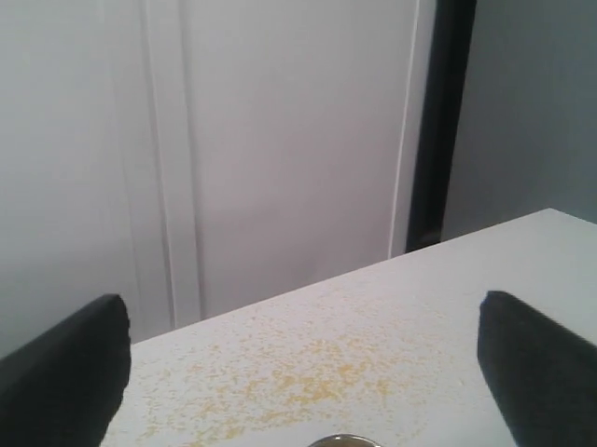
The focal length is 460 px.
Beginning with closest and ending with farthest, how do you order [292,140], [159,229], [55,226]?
[55,226], [159,229], [292,140]

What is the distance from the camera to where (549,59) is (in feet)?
3.230

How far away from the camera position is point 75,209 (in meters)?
0.822

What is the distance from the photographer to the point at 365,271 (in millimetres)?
613

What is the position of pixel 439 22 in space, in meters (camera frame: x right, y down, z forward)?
(0.336, -0.425, 1.092)

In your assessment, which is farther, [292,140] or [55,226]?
[292,140]

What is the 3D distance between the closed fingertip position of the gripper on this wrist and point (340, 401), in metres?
0.320

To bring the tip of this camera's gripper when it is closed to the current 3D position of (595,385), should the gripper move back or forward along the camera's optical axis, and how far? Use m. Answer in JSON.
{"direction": "back", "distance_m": 0.041}

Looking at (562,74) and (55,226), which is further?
(562,74)

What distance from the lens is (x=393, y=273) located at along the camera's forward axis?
607mm

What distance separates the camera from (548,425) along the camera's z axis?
0.300 feet

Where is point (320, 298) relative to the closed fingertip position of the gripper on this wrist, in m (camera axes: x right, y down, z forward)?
(0.026, 0.084, 0.435)

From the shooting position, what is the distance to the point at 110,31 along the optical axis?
0.763 metres

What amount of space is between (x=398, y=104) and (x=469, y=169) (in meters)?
0.263

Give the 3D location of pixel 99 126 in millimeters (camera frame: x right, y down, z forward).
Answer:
(-342, -132, 799)

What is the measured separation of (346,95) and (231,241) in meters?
0.415

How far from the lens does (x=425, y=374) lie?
43.5cm

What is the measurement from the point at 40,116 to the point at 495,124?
968 millimetres

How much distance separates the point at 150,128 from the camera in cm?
84.2

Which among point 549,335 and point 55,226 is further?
point 55,226

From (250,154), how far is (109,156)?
0.894 feet

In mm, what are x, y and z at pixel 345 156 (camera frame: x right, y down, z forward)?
(114, -109, 1085)

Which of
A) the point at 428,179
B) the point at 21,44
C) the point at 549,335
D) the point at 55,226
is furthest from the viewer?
the point at 428,179

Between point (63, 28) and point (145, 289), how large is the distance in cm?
50.0

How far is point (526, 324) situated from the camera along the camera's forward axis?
0.322 feet

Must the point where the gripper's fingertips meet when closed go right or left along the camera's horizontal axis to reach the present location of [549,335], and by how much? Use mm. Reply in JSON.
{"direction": "right", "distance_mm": 48}

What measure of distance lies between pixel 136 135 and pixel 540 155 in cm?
86.7
